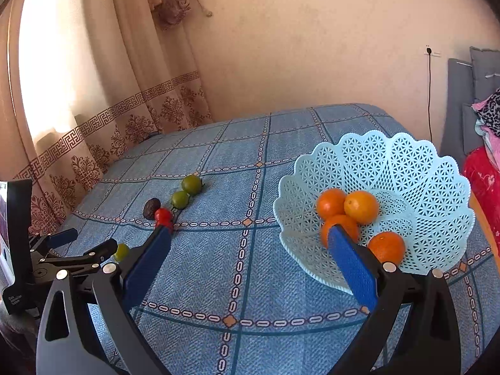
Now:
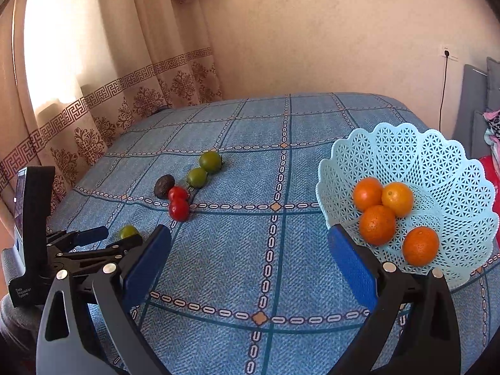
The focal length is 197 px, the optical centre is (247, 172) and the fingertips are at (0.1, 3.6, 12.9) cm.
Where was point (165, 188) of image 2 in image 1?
[152, 210]
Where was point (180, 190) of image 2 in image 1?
[165, 212]
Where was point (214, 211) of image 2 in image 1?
[194, 229]
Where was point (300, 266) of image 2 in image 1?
[267, 274]
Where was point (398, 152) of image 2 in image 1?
[366, 160]
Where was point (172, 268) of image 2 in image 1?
[158, 279]
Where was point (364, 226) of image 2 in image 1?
[325, 236]
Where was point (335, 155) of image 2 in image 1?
[298, 170]
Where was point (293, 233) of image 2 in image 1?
[261, 245]
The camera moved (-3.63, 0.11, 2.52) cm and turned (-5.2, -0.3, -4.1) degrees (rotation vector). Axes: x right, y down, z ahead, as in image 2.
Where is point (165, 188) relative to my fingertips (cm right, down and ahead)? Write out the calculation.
In image 1: (152, 210)
Lens distortion: too large to triangulate
Depth by eye: about 26.1 cm
Right of the camera: about -11.7 cm
Down from the camera: about 2.3 cm
From the fingertips = (right, down, depth) - fingertips = (-11.7, 2.3, 26.1) - (0.1, 3.6, 12.9) = (-11.8, -1.3, 13.2) cm
Between the fingers? no
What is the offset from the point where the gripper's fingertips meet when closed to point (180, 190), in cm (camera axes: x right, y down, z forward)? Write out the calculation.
In image 1: (165, 212)
Lens distortion: too large to triangulate
Depth by eye: about 25.8 cm
Right of the camera: about -9.2 cm
Down from the camera: about 2.5 cm
From the fingertips = (right, down, depth) - fingertips = (-9.2, 2.5, 25.8) - (0.1, 3.6, 12.9) = (-9.3, -1.1, 12.9) cm
Between the fingers? no
